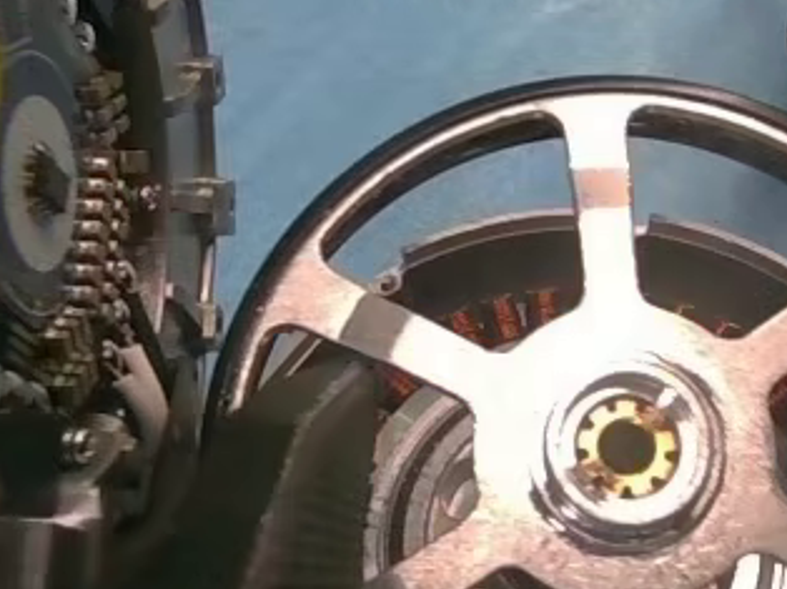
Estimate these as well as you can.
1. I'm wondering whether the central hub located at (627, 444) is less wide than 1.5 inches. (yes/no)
Yes.
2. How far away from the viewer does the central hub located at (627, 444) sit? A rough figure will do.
4 inches.
